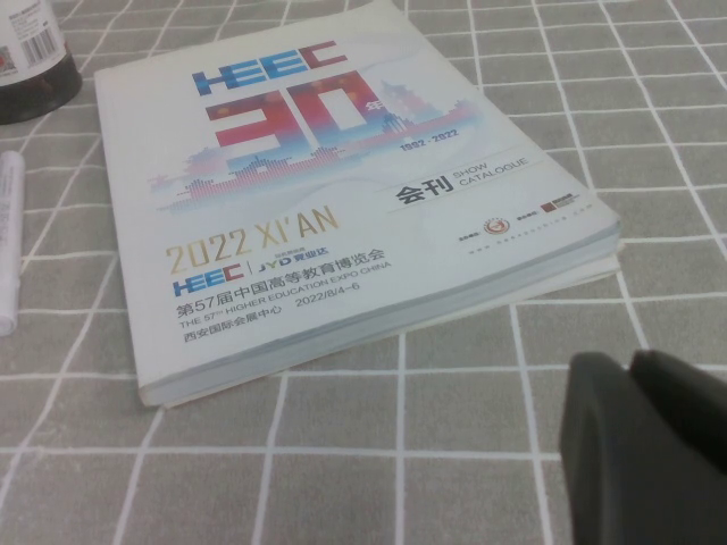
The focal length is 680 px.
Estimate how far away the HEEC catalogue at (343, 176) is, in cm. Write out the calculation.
Real span ≈ 21.4 cm
Edges: (118, 244), (514, 125)
Apparent span = √((514 - 118)² + (244 - 125)²) = 413 px
Distance from the camera = focal length × real span / apparent span = 680 × 21.4 / 413 = 35.2 cm
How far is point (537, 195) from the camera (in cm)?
32.6
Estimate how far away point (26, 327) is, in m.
0.321
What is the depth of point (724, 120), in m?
0.393
